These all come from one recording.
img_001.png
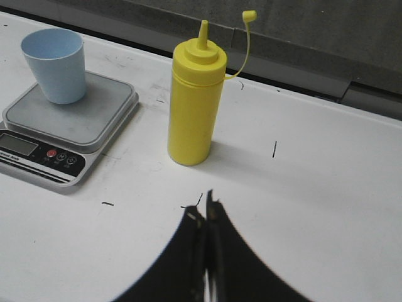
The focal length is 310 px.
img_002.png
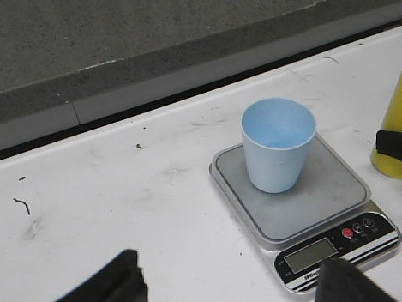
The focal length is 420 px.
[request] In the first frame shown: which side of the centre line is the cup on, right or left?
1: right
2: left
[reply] 2: left
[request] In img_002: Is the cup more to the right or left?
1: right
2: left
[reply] 1: right
